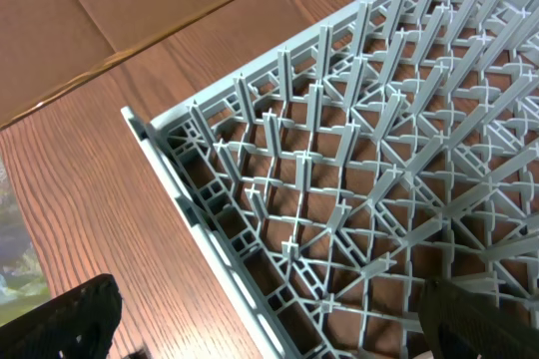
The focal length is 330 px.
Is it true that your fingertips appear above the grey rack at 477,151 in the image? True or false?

false

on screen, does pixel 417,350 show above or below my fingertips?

below

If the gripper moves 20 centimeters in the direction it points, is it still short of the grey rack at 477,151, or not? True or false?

true

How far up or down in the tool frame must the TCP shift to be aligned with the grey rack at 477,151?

down 0.054 meters

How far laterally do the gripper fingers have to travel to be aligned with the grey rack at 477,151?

right 0.231 meters

